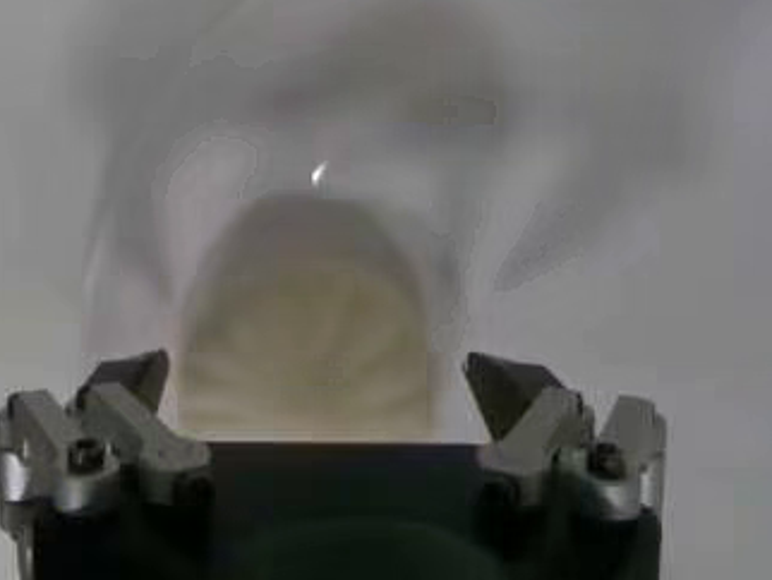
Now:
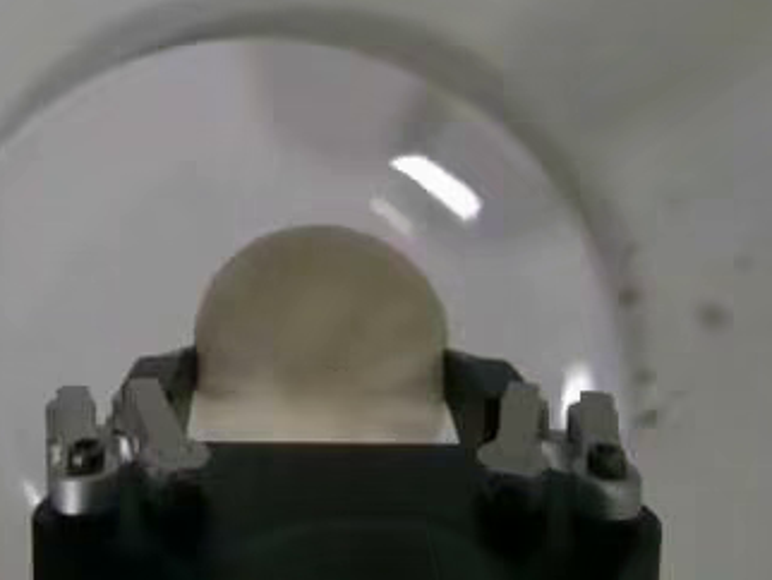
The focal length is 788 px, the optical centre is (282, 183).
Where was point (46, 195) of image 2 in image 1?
[223, 212]
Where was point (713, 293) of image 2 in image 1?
out of view
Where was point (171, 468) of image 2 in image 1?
on the gripper
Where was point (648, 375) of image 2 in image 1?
out of view
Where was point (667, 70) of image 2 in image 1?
out of view
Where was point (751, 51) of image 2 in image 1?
out of view
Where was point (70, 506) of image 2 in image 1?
on the gripper
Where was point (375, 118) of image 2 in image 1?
out of view
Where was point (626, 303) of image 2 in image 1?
out of view
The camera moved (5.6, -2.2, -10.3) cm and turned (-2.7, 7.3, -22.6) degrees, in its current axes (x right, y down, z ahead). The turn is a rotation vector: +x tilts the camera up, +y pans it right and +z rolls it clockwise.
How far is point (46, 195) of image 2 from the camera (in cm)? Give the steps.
Same point in image 1: (223, 212)
Lens distortion: small
Without the rotation = (223, 212) rotated by (2.7, -7.3, 22.6) degrees = (124, 131)
Disparity in x = 124 - 46 = 78 px
Pixels from centre = 124 - 282 = -158 px
Depth = (focal length * move right - pixels from centre * move ahead) / disparity = (788 * 5.6 - (-158) * (-10.3)) / 78 = (4412.8 - 1627.4) / 78 = 2785.4 / 78 = 35.7 cm
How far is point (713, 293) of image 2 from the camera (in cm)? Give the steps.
Same point in image 1: out of view, so can't triangulate
Depth by eye ~ 37.3 cm
